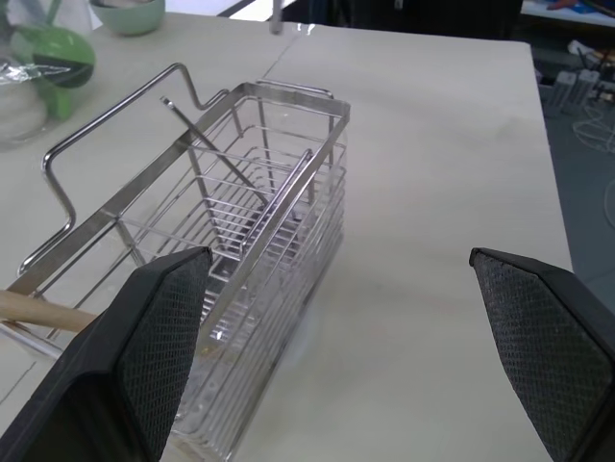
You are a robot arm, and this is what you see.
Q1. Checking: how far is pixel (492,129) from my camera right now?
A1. roughly 45.6 centimeters

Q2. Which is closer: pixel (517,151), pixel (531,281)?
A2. pixel (531,281)

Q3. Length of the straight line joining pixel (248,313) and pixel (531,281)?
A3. roughly 13.9 centimeters

